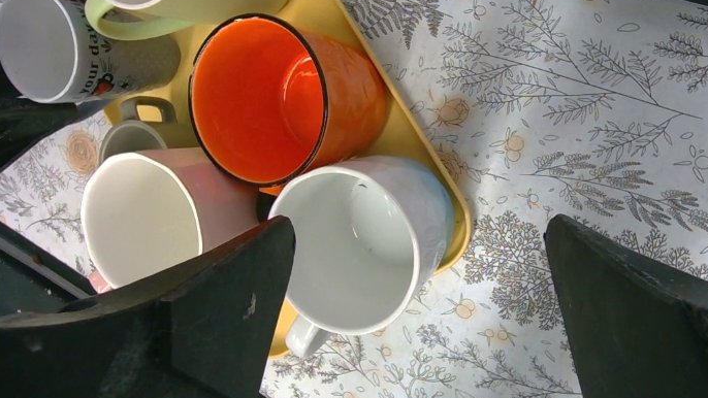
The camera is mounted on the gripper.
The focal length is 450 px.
[INFO] claw tip to the white cup at [167, 207] distance: 178 millimeters
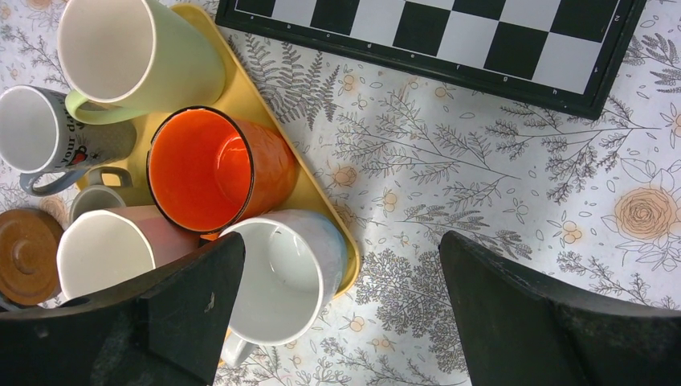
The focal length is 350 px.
[INFO] claw tip to the round dark-brown wooden coaster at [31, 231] distance: 417 millimeters
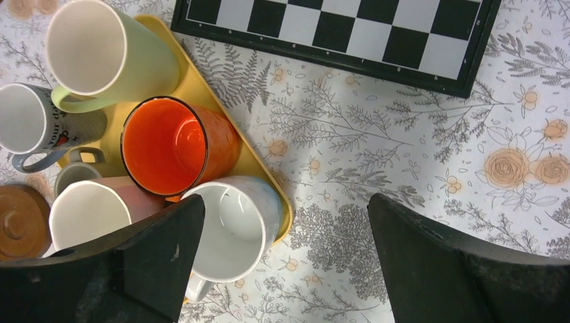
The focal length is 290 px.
[INFO] claw tip to the floral cloth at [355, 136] distance: 184 millimeters
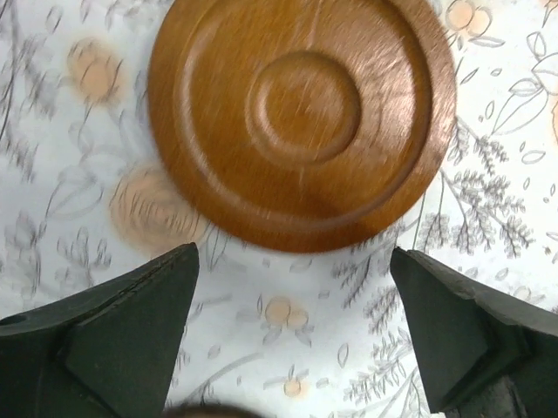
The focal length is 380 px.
[INFO] claw tip to the round dark-brown wooden coaster at [302, 86] distance: 66 millimeters
